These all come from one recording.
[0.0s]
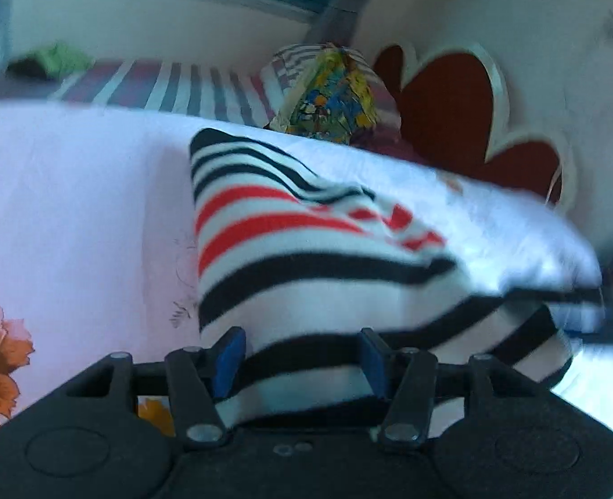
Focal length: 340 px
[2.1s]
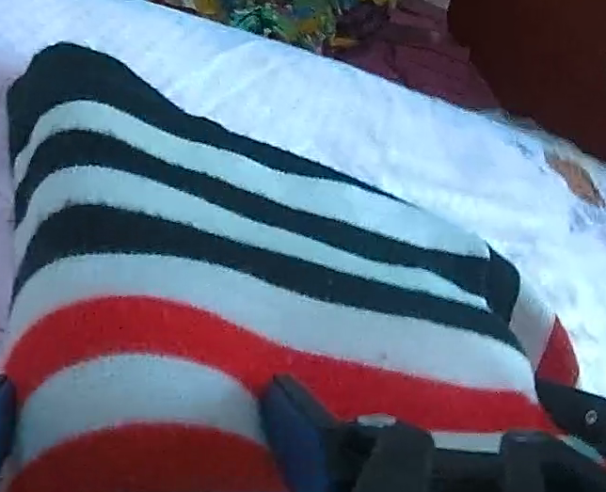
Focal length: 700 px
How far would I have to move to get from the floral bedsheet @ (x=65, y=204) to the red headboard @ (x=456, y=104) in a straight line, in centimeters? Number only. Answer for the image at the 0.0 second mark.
140.8
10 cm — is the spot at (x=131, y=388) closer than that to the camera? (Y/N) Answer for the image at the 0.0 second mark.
Y
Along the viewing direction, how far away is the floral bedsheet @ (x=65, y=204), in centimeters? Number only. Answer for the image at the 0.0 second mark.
21.2
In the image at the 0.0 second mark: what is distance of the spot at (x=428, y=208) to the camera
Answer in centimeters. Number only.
44.0
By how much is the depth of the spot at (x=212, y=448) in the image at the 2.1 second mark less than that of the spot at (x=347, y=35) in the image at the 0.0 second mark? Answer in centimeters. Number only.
142.2
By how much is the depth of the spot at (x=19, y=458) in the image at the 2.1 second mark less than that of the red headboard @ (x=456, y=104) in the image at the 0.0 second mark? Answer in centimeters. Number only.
108.1
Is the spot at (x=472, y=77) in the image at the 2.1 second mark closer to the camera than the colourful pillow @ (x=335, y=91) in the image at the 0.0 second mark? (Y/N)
N
